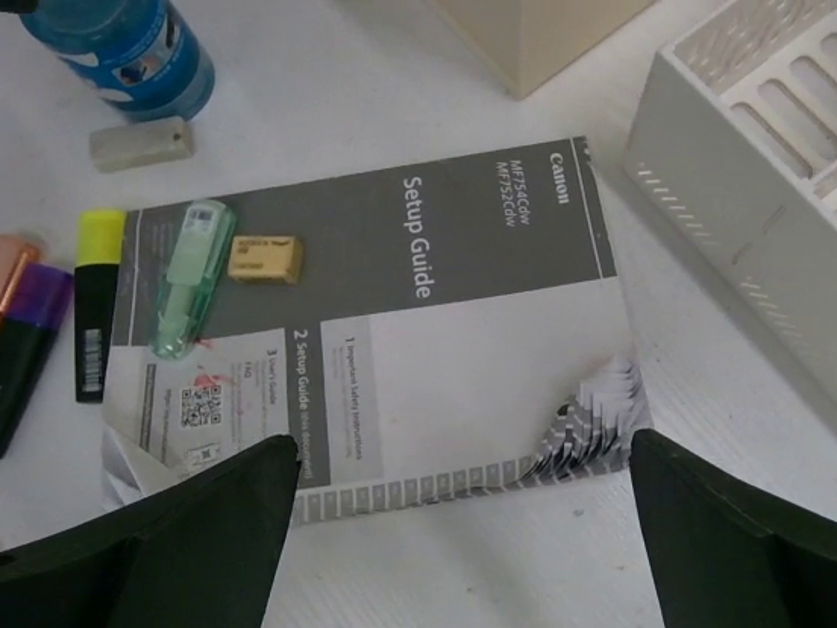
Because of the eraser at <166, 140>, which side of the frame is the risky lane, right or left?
left
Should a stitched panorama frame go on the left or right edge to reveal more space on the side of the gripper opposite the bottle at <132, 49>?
right
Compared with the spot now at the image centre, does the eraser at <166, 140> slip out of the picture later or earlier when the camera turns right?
earlier
